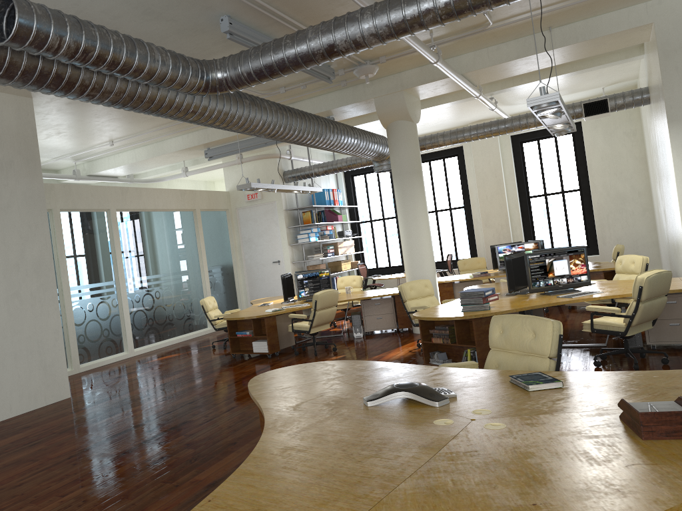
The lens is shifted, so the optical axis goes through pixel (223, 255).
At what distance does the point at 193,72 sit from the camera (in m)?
5.60

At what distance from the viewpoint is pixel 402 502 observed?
2.17 meters

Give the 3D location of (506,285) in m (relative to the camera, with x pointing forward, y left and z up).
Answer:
(9.33, -4.48, -0.47)

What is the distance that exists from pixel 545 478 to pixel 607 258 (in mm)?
14496

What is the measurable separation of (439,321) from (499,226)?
9177 mm

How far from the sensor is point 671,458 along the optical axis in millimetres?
2240

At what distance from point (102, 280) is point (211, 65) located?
6.71 meters

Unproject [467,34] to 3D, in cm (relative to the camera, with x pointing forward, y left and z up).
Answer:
(830, -344, 310)

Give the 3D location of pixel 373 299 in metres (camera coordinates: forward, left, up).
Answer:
(10.74, -2.75, -0.81)

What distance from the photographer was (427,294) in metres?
9.01

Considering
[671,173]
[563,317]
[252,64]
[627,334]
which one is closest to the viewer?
[252,64]

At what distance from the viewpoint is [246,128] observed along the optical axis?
757 centimetres

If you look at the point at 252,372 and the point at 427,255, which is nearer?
the point at 252,372

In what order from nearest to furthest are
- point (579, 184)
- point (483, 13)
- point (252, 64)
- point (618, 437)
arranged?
point (618, 437) < point (252, 64) < point (483, 13) < point (579, 184)

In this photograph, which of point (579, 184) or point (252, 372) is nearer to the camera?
point (252, 372)

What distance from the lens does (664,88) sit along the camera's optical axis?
7.94 m

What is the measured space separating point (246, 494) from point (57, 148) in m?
10.9

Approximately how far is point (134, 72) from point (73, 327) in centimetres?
676

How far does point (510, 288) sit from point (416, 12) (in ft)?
14.6

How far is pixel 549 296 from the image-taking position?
731 centimetres

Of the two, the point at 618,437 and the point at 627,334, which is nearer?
the point at 618,437

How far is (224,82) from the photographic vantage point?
5.80 m

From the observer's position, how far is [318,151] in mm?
16824
